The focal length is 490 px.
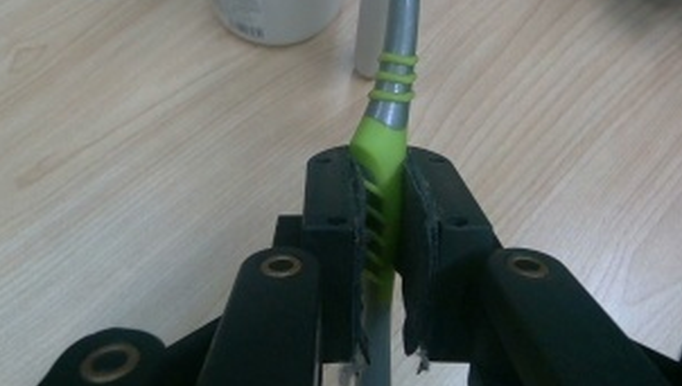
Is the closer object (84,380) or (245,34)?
(84,380)

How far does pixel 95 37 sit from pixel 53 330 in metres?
0.144

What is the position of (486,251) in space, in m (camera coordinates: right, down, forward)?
(0.024, 0.009, 0.080)

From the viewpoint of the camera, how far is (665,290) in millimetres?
220

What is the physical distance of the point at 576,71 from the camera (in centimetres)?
25.5

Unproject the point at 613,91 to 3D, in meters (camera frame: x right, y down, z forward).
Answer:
(0.140, -0.052, 0.252)

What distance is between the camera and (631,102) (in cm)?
25.1

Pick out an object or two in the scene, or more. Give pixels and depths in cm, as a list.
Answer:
- toothbrush [391,118]: 9.9 cm

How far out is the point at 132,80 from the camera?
0.237 m

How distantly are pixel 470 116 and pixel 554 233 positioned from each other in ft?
0.221

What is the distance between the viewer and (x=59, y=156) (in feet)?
0.729

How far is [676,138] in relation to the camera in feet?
0.805

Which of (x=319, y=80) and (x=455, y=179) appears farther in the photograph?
(x=319, y=80)

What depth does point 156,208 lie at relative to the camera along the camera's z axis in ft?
0.713

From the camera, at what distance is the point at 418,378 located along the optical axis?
20.2cm

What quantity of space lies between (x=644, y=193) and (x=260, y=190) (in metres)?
0.181

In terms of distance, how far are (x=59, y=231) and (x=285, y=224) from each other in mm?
166

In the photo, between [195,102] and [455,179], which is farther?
[195,102]
